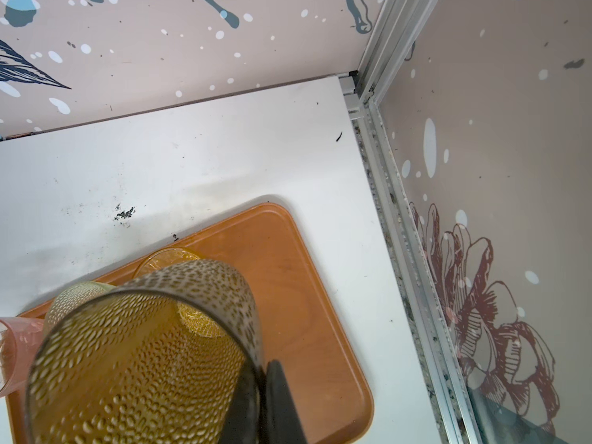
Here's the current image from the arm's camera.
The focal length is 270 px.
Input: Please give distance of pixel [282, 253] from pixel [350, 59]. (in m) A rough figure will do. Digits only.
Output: 0.29
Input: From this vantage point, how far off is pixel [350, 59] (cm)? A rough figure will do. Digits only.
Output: 41
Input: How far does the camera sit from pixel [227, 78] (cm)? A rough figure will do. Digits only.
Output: 38
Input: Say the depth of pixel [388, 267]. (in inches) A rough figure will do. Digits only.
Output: 14
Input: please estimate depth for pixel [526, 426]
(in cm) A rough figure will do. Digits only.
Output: 29
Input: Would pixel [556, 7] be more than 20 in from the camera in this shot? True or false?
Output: False
